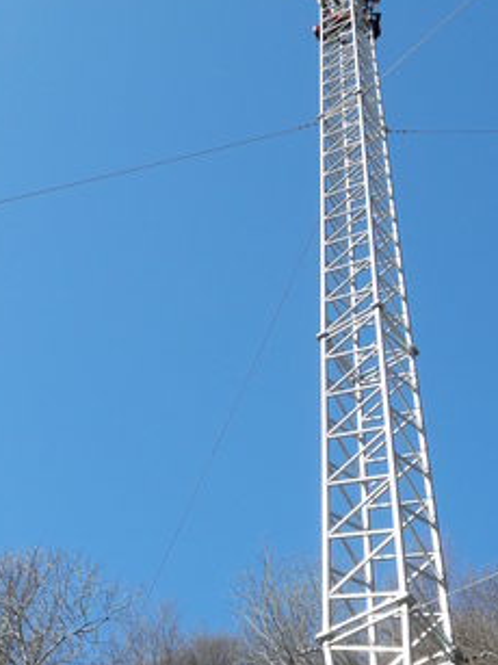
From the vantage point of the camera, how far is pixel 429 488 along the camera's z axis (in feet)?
27.6

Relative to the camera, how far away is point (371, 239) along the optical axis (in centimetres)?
996

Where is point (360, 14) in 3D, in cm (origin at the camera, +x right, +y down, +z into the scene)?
(156, -444, 1283)

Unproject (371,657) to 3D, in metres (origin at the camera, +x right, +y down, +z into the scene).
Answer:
(1.02, 2.67, 7.74)

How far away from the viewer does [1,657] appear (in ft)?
39.5

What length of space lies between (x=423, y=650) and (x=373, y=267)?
3.85 m

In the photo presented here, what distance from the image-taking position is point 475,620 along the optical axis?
16.8 metres

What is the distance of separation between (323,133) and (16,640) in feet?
24.3

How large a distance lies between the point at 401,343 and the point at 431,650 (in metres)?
3.04

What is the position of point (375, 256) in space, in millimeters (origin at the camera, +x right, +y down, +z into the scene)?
(1359, -813, 9887)

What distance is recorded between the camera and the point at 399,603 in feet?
23.8

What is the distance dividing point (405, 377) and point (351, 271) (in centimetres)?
152

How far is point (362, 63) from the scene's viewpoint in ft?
40.0

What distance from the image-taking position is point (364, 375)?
9380 mm

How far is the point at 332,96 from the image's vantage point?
12275 mm

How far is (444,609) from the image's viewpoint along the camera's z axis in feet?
25.7

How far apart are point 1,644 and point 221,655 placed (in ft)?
30.9
